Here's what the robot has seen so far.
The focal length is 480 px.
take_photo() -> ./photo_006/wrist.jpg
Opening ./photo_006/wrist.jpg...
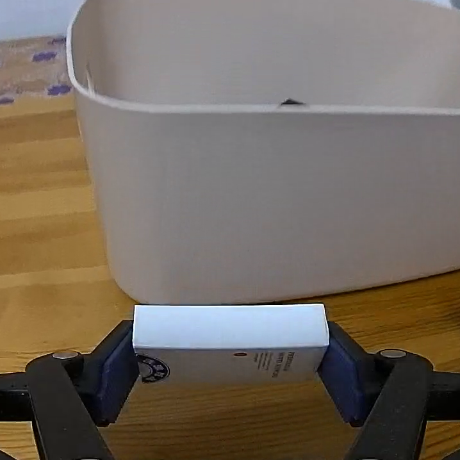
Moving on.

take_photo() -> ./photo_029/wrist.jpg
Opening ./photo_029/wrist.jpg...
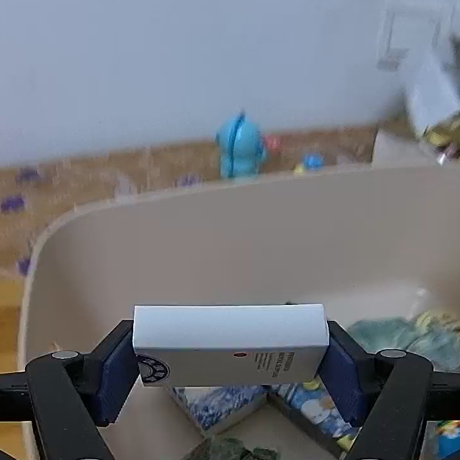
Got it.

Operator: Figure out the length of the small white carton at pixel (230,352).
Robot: 5.4 cm.
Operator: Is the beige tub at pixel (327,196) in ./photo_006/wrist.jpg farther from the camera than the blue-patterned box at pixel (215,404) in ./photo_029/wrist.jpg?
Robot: No.
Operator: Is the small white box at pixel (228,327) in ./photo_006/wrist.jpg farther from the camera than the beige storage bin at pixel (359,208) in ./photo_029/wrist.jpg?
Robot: No.
